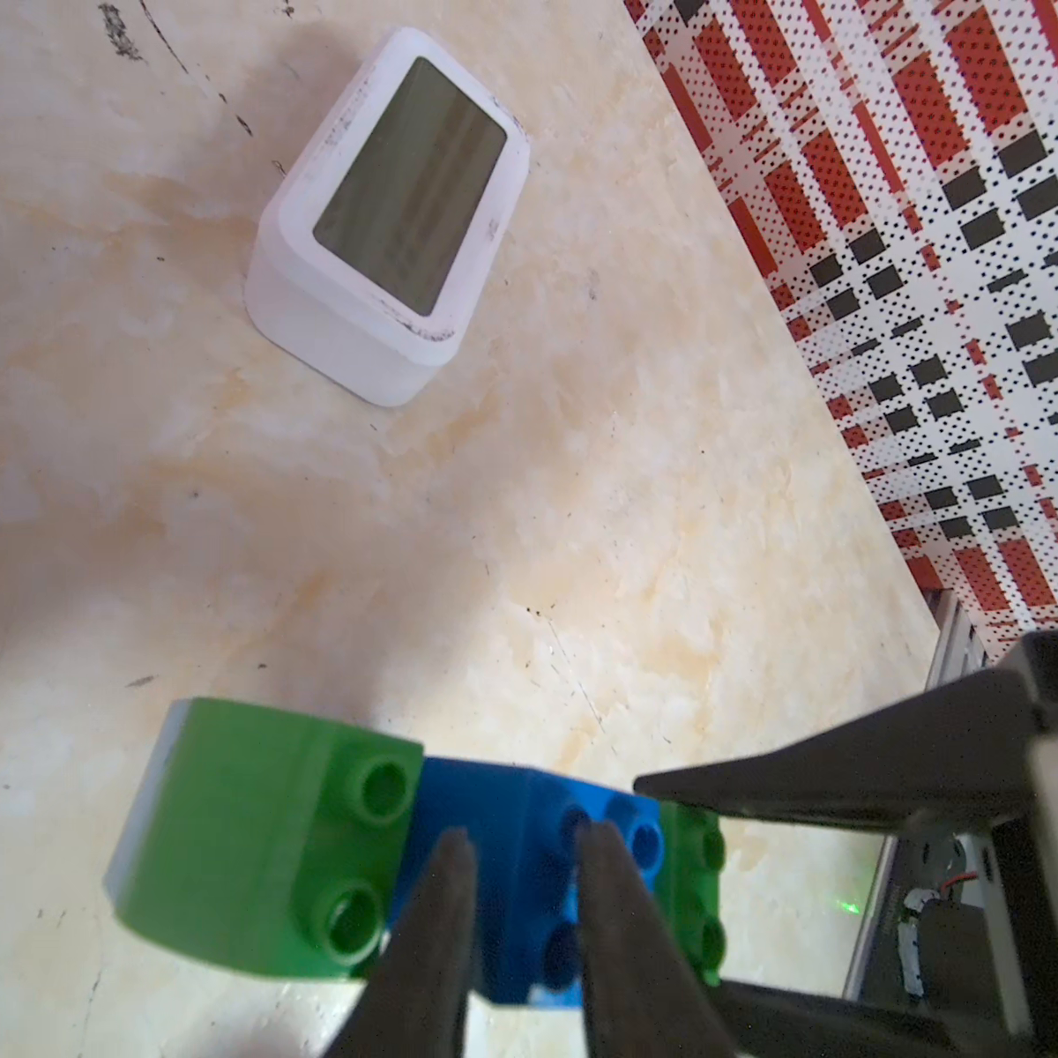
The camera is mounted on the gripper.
> Lit by the same flash from equal distance, which of the green curved brick seen at (257, 861) or the white clock would block more of the light?
the white clock
> Which of the white clock or the green curved brick seen at (257, 861) would a compact lightbox less easily hold for photographing?
the white clock
> In a camera frame with z pointing forward, is the z-offset from the green curved brick seen at (257, 861) to the white clock positive or negative?
positive
> Mirror this picture across its horizontal midline: is the green curved brick seen at (257, 861) now right or left of centre?
left
